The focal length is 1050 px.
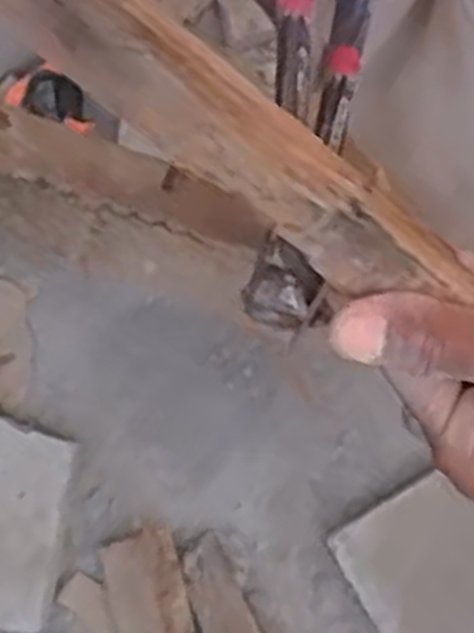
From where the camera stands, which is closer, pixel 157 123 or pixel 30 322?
pixel 157 123

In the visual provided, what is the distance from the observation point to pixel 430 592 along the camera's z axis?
128.1cm

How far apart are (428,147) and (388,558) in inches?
35.53

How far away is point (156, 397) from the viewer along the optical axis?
142.0 cm

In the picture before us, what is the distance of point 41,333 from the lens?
1403 millimetres

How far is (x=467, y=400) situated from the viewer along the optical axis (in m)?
0.348

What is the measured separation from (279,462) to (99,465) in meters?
0.235

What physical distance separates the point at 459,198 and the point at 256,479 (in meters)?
1.000

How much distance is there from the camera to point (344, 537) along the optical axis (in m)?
1.308

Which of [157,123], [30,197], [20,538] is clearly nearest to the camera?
[157,123]

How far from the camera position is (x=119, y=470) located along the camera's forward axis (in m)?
1.416

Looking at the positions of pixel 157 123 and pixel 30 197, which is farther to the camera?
pixel 30 197

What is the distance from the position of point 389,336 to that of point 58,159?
8.21 inches

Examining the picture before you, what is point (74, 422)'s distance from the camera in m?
1.367

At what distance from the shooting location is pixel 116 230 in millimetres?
470

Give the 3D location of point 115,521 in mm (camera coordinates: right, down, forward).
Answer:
(-155, 263, 1413)

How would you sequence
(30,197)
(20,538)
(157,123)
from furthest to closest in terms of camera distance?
(20,538), (30,197), (157,123)

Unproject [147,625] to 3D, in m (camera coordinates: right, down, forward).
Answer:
(-0.103, 0.365, 1.311)

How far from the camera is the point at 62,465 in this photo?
4.467ft

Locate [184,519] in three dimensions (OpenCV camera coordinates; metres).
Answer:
(-0.066, 0.263, 1.425)

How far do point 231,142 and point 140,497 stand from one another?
1.157 meters

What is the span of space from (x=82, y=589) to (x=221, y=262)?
1.005m

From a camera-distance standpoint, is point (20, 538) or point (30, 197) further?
point (20, 538)
